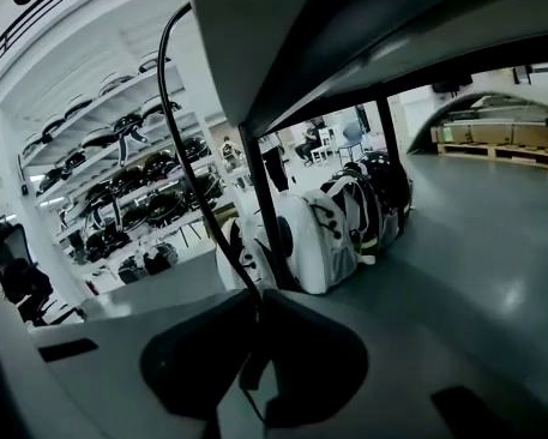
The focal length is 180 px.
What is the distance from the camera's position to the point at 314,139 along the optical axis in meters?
4.347

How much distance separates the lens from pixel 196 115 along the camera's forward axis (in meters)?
1.171

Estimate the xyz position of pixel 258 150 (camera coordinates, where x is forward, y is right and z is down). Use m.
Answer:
(0.468, -0.041, -0.186)

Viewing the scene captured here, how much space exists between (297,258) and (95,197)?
1829 millimetres

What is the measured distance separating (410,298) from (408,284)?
0.210ft

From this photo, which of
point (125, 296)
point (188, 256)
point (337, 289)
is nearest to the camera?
point (337, 289)

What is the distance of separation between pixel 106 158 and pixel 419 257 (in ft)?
7.363

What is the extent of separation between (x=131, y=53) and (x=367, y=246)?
3.148 meters

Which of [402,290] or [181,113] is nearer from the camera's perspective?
[402,290]

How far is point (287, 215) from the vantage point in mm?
729

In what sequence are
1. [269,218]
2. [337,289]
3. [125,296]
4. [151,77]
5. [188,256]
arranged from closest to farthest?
[269,218] < [337,289] < [151,77] < [125,296] < [188,256]

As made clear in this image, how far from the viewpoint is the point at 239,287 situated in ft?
2.357

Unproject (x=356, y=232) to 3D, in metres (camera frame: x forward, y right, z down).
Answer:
(0.719, 0.338, 0.054)

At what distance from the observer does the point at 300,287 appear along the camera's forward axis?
79.1 cm

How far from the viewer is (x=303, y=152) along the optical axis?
4.560 meters

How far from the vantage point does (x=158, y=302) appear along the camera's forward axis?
1066 millimetres

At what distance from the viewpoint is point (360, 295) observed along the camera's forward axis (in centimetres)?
67.5

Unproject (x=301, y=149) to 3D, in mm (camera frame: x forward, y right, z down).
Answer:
(4583, 750, -1845)

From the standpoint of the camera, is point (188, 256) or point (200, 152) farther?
point (188, 256)

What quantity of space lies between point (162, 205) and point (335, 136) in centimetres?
375.7

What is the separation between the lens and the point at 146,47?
1476 millimetres

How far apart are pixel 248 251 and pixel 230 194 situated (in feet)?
2.830

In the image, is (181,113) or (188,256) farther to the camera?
(188,256)
